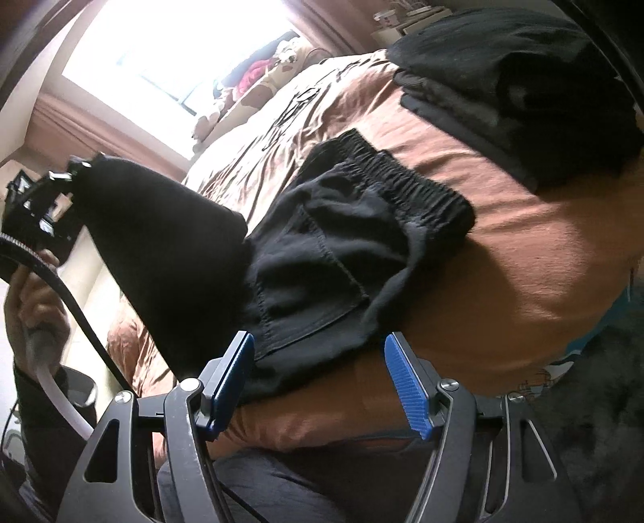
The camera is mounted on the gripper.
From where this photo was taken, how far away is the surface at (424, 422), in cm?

6.5 cm

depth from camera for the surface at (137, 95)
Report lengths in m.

1.587 m

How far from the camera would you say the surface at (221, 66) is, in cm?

170.1 cm

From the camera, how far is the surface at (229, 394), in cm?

8.0 cm

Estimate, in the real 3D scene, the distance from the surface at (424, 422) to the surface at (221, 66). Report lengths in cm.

281.6 cm

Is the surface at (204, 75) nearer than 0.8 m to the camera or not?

No

